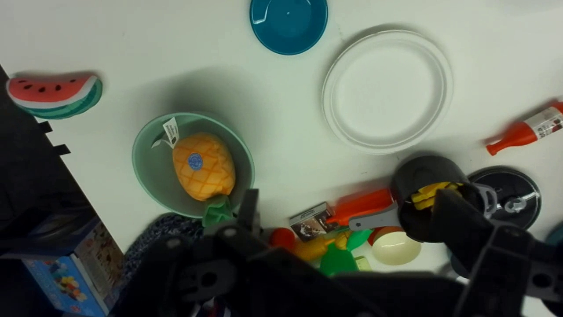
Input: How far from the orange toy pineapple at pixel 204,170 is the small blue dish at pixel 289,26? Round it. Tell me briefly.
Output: Around 22 cm.
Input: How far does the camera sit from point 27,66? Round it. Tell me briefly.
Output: 47 cm or so.
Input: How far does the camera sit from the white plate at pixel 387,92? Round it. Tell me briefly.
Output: Somewhere near 46 cm.
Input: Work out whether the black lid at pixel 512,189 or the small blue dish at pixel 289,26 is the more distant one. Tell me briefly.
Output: The black lid, it's more distant.
